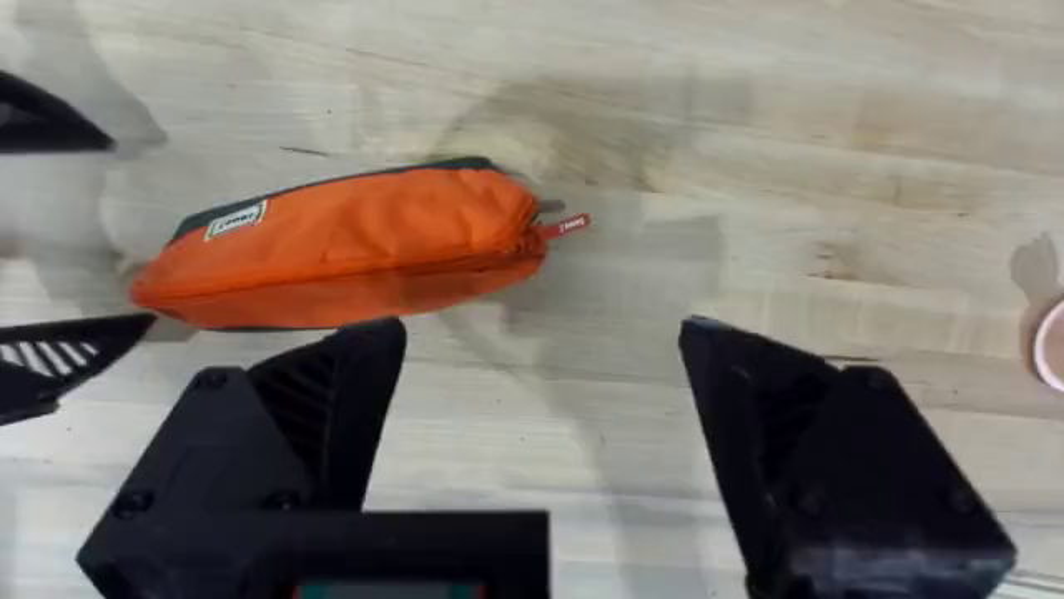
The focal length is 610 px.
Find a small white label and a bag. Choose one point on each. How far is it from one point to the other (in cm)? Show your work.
Small white label: at (250, 215), depth ~ 35.5 cm
Bag: at (338, 252), depth ~ 32.2 cm
Gap across the image ~ 6.7 cm
Depth gap = 35.5 - 32.2 = 3.3 cm
Distance = sqrt(gap across the image**2 + depth gap**2) = sqrt(6.7**2 + 3.3**2) = 7.5 cm
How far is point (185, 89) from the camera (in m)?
0.379
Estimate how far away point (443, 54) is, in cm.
38.7
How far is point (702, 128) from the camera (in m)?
0.408
